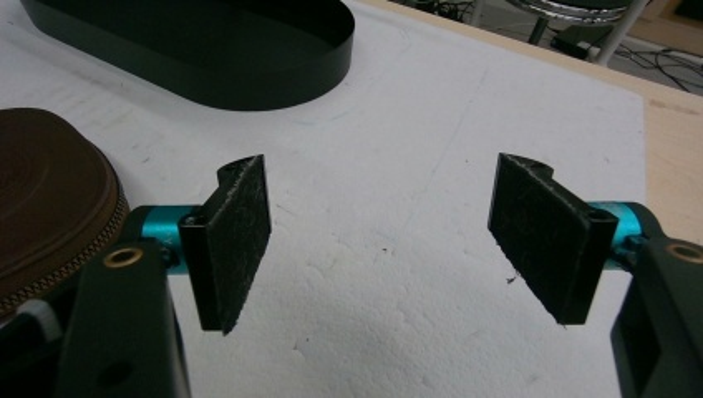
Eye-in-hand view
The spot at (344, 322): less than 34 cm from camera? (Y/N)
Y.

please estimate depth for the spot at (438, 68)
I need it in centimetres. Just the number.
30.0

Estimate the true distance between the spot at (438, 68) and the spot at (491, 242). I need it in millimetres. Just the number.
173

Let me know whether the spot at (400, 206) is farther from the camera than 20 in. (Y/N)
N.

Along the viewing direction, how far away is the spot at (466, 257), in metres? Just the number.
0.180

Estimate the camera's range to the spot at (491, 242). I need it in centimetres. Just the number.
18.8

